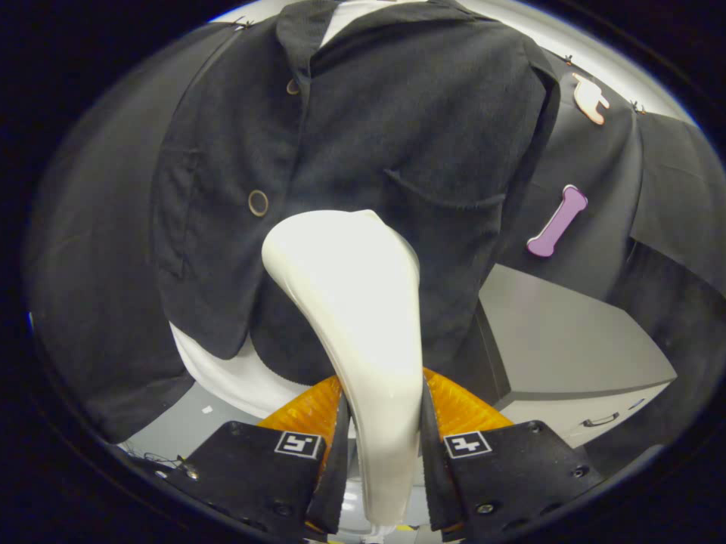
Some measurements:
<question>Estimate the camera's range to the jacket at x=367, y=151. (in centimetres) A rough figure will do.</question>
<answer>15 cm</answer>
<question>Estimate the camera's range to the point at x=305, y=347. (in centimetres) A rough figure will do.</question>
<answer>22 cm</answer>
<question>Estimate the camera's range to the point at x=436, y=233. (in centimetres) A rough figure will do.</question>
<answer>17 cm</answer>
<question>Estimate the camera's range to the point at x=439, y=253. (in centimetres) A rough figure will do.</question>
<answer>18 cm</answer>
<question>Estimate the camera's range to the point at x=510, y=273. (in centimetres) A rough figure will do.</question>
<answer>36 cm</answer>
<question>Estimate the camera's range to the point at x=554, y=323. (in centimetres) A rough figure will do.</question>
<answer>23 cm</answer>
